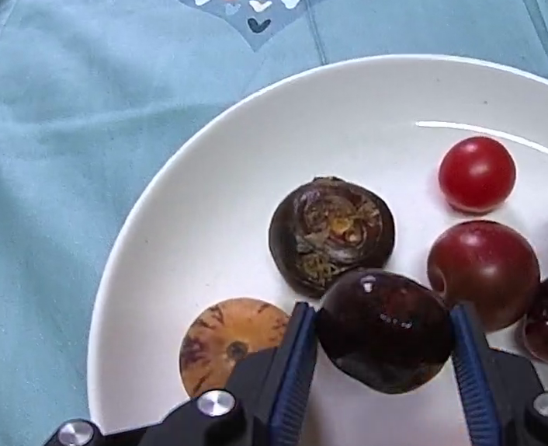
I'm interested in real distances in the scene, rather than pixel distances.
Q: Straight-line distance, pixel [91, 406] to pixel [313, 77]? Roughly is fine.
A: 15cm
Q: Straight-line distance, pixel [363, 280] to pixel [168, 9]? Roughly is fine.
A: 26cm
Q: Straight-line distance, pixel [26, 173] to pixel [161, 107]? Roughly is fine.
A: 8cm
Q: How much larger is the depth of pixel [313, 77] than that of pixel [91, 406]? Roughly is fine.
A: 6cm
